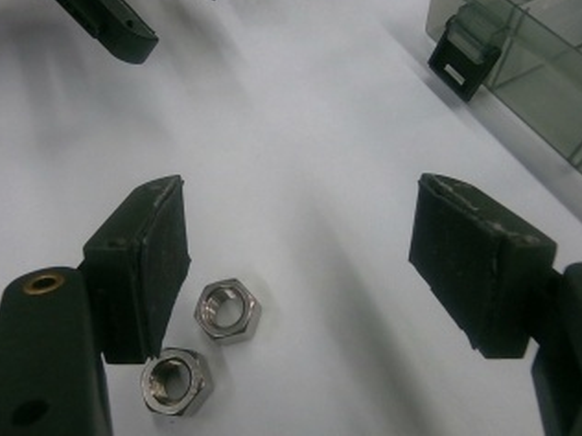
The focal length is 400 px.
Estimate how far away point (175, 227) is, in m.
0.096
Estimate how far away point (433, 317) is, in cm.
14.0
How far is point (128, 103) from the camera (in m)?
0.215
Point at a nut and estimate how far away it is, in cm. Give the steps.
Pixel: (225, 291)
Endpoints: (205, 287), (249, 337)
Span in the image = √((249 − 205)² + (337 − 287)²) = 67 px
Actual span ≈ 2.3 cm
Depth = focal length × actual span / span in the image = 400 × 2.3 / 67 = 13.7 cm
